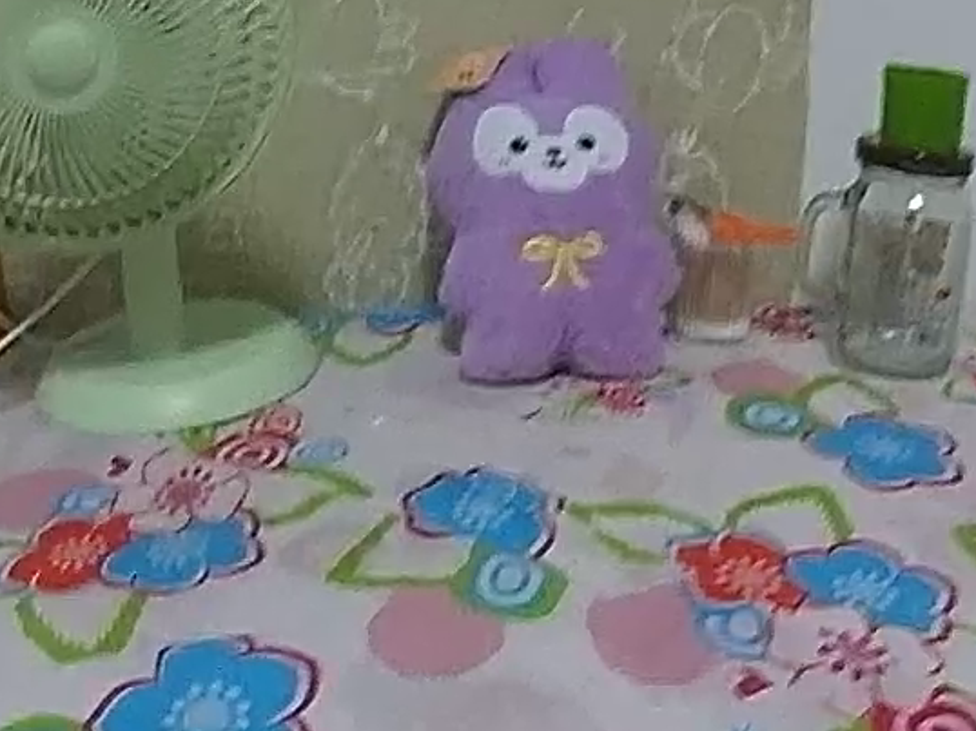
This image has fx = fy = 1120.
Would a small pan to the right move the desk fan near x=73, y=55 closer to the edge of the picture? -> yes
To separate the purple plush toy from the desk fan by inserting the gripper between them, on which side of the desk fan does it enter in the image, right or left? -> right
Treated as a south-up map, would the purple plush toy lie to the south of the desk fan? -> no
